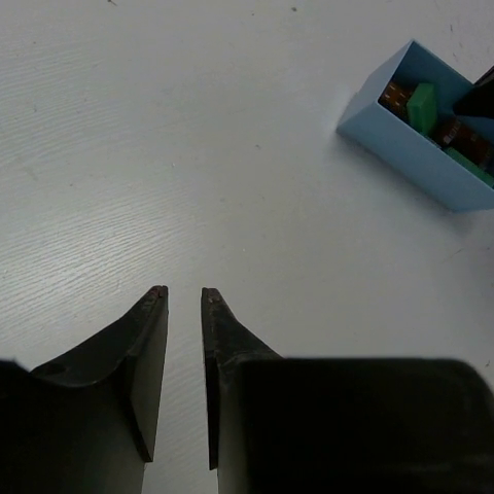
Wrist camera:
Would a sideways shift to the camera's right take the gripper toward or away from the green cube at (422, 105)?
Toward
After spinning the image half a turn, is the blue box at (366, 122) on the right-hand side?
No
